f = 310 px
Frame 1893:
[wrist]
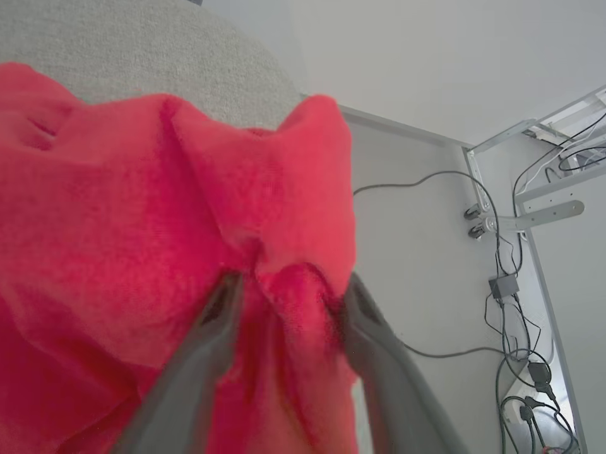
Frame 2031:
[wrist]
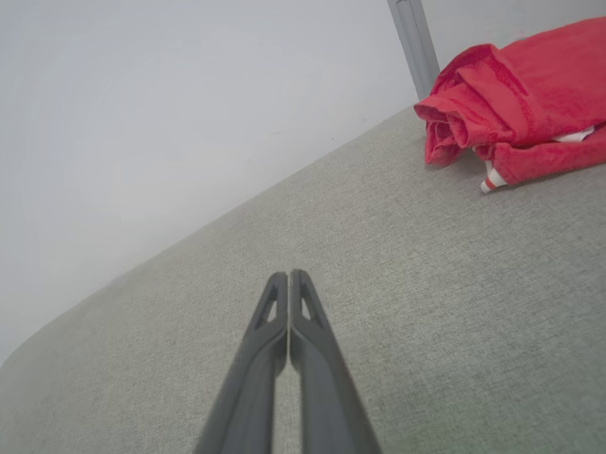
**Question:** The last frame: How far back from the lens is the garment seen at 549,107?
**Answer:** The garment seen at 549,107 sits about 21.2 cm away.

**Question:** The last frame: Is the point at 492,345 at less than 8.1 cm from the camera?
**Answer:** No

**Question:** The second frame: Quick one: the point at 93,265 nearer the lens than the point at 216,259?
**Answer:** No

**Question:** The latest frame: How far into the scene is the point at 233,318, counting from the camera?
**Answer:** Approximately 25.8 cm.

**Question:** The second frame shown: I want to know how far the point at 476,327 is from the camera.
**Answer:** It's roughly 16.8 cm from the lens.

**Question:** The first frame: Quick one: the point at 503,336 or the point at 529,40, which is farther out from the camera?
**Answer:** Farther: the point at 503,336

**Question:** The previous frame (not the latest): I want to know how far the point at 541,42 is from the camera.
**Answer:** Around 60.9 cm.

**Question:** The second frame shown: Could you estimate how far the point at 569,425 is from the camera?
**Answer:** 12.7 cm from the camera.

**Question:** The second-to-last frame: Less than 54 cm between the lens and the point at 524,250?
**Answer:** No

